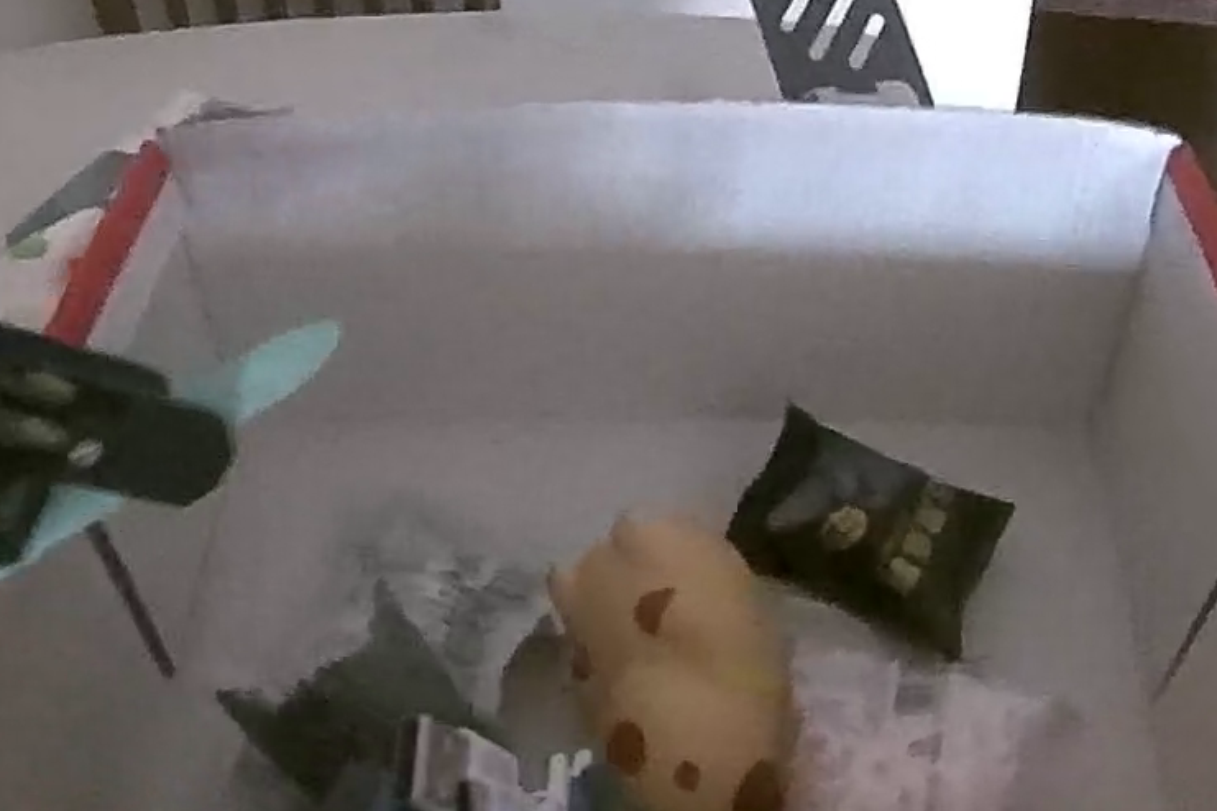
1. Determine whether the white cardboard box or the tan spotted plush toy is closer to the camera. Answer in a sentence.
The tan spotted plush toy sits closer.
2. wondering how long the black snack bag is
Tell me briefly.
About 6.7 cm.
